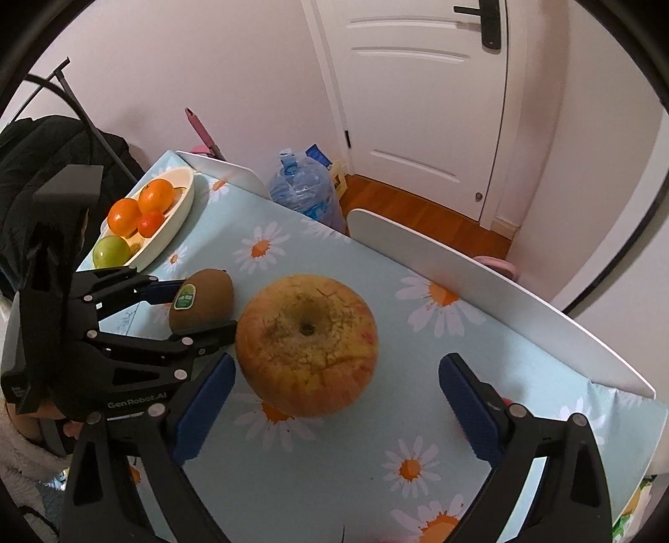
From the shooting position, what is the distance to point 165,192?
271mm

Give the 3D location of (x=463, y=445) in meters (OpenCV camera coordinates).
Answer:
(0.073, 0.091, 0.111)

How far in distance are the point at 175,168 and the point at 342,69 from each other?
98.8 cm

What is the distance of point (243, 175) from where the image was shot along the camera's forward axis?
240 millimetres

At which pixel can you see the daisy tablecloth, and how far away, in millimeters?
(360, 267), 182 millimeters

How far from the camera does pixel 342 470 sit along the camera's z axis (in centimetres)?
11.8

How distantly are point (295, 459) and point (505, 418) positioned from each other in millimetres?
119

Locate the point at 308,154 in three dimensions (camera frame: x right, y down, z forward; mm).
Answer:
(-129, -639, 1141)

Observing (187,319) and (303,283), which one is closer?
(303,283)

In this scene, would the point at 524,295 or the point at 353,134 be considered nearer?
the point at 524,295

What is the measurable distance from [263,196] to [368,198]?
1145 mm

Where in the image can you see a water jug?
(305, 190)

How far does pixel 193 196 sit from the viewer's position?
0.270 metres

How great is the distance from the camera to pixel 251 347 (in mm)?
102

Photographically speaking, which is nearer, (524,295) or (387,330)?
(524,295)

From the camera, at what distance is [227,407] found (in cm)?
14.9

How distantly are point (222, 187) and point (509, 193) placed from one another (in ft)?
3.449

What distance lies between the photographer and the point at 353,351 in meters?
0.103

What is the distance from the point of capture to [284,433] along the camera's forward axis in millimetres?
136

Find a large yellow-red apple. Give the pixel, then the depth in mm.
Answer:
(307, 345), 101 mm
